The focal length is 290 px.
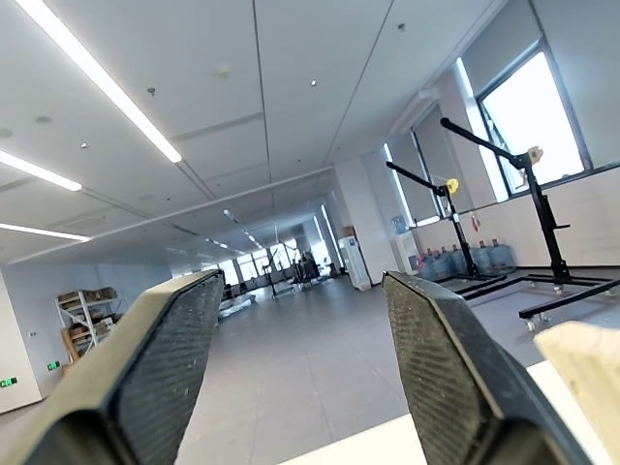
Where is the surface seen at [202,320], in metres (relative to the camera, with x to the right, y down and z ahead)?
(-0.030, 0.019, 0.083)

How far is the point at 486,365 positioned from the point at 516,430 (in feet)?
0.04

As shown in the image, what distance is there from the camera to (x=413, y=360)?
0.08 m

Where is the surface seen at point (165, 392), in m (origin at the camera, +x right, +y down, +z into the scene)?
(-0.031, 0.029, 0.063)

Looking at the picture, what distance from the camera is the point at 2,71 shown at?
1.65 m

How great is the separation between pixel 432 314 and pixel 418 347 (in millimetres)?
12

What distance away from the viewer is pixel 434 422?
0.217ft

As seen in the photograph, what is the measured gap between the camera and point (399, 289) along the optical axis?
0.09 meters

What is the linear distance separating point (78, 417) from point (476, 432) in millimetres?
67

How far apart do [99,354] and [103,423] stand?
0.041ft

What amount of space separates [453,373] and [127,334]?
0.07 meters

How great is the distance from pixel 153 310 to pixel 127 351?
0.41 inches

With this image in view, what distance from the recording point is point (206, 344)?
0.09 metres

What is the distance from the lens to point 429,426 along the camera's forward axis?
6.8 cm

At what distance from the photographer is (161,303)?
6.6 centimetres

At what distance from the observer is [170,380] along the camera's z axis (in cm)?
6.5

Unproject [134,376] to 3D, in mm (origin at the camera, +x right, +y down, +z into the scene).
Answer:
(-32, 22, 53)

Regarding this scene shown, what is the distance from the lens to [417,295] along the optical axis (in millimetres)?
74
